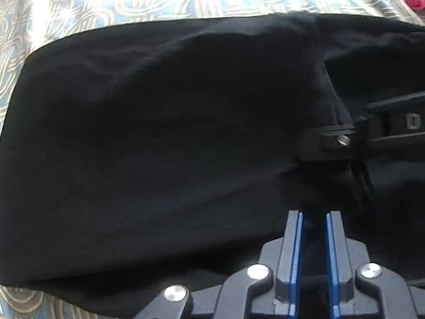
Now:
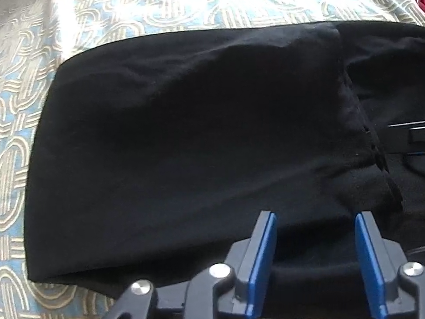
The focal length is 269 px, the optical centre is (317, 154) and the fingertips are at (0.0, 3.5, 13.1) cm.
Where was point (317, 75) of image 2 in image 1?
[291, 69]
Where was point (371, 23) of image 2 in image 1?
[352, 17]
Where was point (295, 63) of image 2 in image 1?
[267, 55]
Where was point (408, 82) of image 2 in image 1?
[388, 82]
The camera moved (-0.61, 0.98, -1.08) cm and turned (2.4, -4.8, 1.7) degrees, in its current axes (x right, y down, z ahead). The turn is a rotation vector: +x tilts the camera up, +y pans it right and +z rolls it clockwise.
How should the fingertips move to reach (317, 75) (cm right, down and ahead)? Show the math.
Match in image 1: (291, 69)
Lens distortion: small
With the camera's turn undone = (291, 69) rotated by (-2.4, 4.8, -1.7) degrees = (311, 82)
Disparity in y = 82 - 75 = 7 px, too small to triangulate
Depth ≈ 17.6 cm
Right of the camera = (x - centre x) × depth / focal length = (317 - 317) × 17.6 / 269 = 0.0 cm
Down from the camera = (y - centre y) × depth / focal length = (75 - 154) × 17.6 / 269 = -5.2 cm
Offset = (right, down, depth) - fingertips = (0.0, -5.2, 17.6) - (0.0, 3.5, 13.1) = (0.0, -8.7, 4.5) cm
Between the fingers? no
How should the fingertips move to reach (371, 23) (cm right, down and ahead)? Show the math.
Match in image 1: (352, 17)
Lens distortion: too large to triangulate
Depth ≈ 22.8 cm
Right of the camera ≈ 5.2 cm
Down from the camera ≈ -12.2 cm
Offset = (right, down, depth) - fingertips = (5.2, -12.2, 22.8) - (0.0, 3.5, 13.1) = (5.2, -15.7, 9.7) cm
Between the fingers? no
